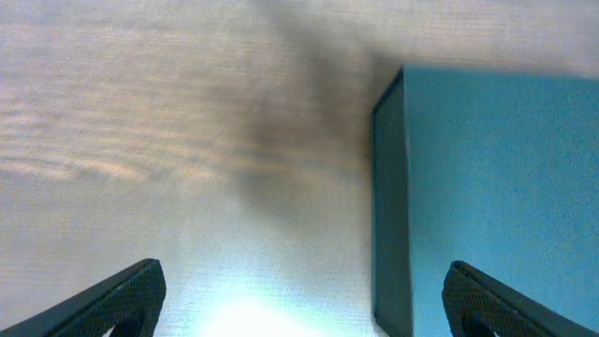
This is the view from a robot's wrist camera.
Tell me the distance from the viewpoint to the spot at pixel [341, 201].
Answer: Maybe 10.3 inches.
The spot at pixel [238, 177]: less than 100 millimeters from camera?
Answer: nope
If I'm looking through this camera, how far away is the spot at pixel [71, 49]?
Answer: 10.8 inches.
